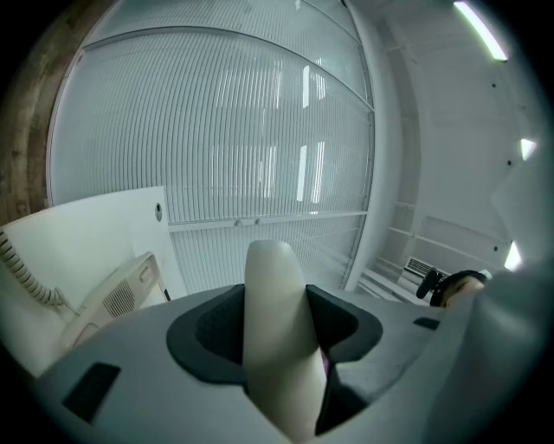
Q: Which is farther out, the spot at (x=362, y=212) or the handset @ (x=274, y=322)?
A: The spot at (x=362, y=212)
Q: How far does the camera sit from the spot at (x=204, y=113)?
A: Around 42.5 centimetres
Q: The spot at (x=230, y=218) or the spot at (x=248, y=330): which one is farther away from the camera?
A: The spot at (x=230, y=218)
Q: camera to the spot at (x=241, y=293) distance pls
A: Around 9.8 centimetres
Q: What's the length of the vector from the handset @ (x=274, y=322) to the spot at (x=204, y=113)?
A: Around 71.6 centimetres
